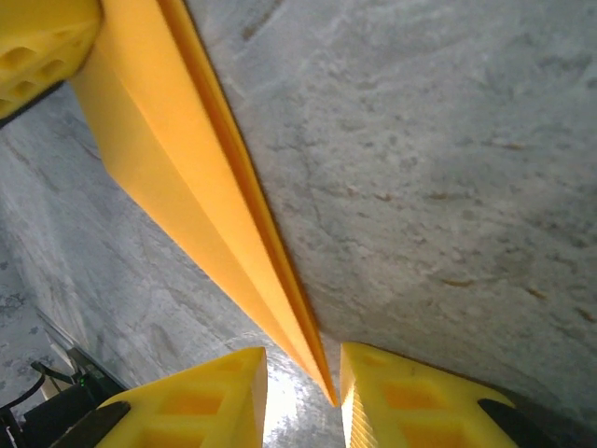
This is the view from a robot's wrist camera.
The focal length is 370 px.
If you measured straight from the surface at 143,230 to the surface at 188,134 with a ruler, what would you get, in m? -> 0.072 metres
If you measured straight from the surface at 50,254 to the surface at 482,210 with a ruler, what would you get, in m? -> 0.375 metres
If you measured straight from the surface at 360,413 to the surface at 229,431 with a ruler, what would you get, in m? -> 0.025 metres
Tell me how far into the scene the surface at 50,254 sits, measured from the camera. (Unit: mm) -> 331 millimetres
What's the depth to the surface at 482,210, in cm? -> 6.0 centimetres
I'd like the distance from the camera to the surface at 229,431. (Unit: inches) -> 2.2 inches
